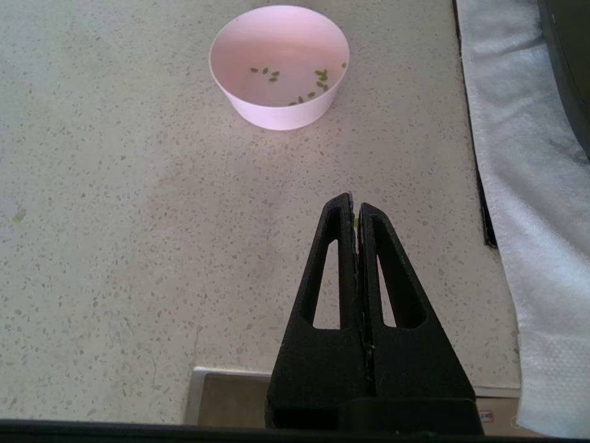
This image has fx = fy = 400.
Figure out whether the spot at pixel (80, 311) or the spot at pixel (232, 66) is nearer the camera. the spot at pixel (80, 311)
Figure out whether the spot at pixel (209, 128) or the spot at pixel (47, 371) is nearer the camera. the spot at pixel (47, 371)
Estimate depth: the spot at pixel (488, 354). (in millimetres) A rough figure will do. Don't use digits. two hundred seventy-eight millimetres
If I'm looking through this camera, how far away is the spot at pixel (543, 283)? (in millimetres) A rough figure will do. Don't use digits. two hundred ninety-four millimetres
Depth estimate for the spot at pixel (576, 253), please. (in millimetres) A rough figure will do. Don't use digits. two hundred ninety-four millimetres
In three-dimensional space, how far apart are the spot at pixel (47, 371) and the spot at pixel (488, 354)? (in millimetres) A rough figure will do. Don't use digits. three hundred twelve millimetres
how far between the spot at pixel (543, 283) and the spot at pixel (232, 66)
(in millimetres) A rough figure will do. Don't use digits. three hundred twenty-two millimetres
